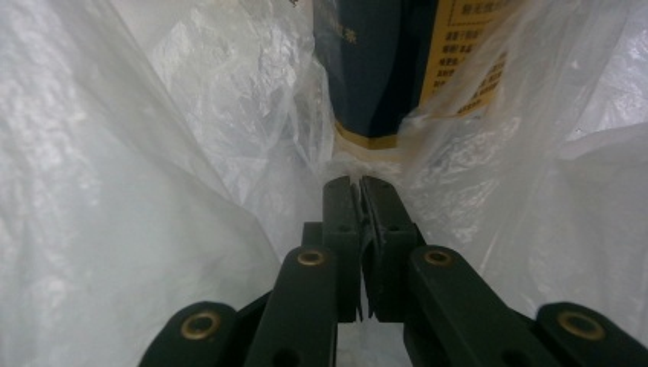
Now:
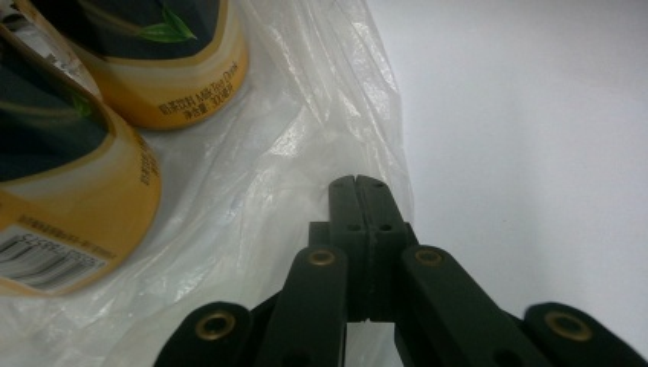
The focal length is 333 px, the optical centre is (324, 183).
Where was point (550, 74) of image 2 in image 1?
out of view
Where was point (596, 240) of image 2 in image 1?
out of view
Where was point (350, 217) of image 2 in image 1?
on the gripper
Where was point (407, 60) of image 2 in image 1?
out of view
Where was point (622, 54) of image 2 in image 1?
out of view
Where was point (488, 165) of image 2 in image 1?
out of view
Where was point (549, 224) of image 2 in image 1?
out of view
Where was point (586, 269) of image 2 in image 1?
out of view
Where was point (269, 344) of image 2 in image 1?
on the gripper
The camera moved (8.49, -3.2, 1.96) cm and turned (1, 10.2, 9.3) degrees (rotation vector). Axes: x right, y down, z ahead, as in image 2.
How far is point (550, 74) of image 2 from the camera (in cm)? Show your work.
In image 1: out of view, so can't triangulate
Depth by eye ≈ 15.0 cm
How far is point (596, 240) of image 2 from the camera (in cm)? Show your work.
In image 1: out of view, so can't triangulate
Depth by eye ≈ 12.0 cm
